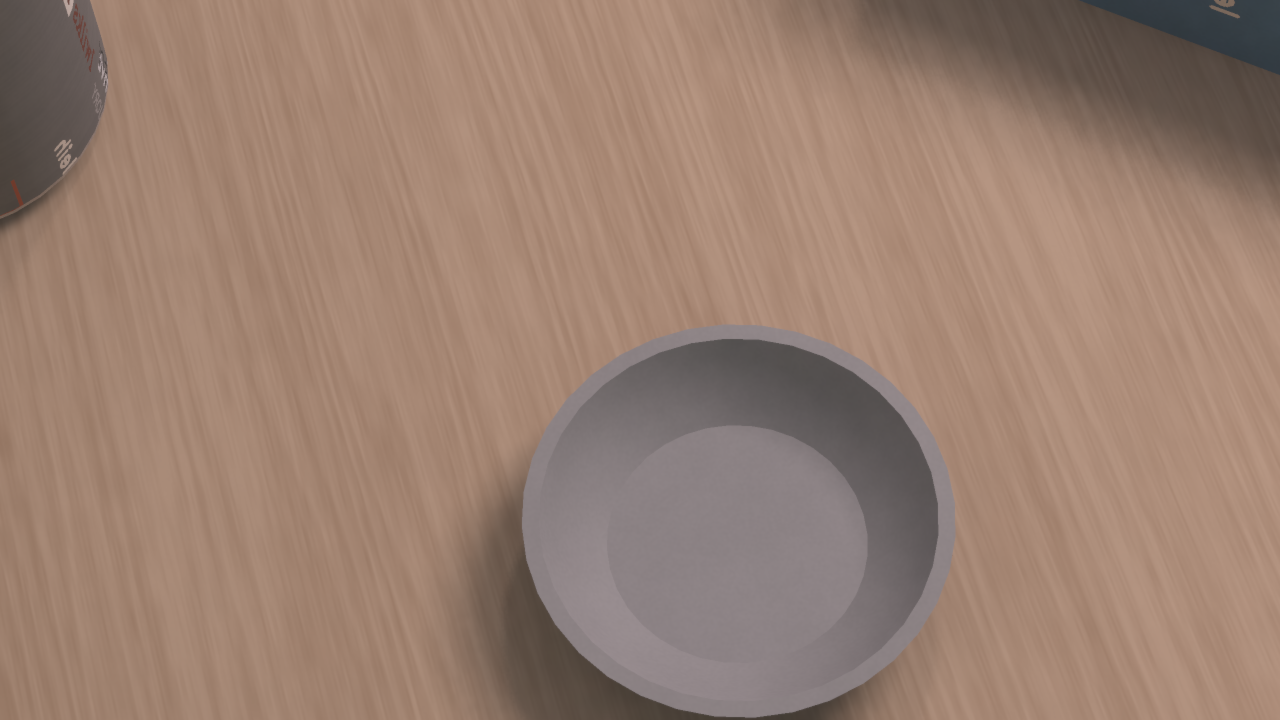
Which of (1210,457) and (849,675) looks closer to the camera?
(849,675)

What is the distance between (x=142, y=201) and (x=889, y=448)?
0.154 m

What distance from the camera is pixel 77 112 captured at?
548mm

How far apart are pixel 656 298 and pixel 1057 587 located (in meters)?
0.094

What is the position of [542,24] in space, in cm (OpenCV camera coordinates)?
(-2.0, -6.7, 57.5)

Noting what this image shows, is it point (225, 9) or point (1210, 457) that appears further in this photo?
point (225, 9)

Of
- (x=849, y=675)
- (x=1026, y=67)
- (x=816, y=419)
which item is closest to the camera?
(x=849, y=675)

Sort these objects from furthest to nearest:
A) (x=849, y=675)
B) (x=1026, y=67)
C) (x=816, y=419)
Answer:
(x=1026, y=67) → (x=816, y=419) → (x=849, y=675)

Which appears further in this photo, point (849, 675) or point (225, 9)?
point (225, 9)

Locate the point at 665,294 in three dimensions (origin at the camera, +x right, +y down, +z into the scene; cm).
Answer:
(0.5, -1.2, 54.6)

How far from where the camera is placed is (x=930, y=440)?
0.513m

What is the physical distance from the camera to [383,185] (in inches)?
21.96

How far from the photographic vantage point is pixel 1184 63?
0.569m

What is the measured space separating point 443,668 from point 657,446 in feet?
0.186

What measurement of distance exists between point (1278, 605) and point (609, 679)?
12.1 cm

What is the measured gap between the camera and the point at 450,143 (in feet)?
1.845

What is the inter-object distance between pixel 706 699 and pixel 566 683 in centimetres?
3.1

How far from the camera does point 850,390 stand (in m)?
0.521

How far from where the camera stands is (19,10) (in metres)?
0.510

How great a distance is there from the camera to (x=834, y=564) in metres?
0.514

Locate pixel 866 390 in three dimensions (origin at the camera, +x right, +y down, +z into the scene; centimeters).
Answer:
(4.1, 0.6, 51.9)

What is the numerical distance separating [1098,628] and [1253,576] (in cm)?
3.0

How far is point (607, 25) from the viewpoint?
0.575 meters
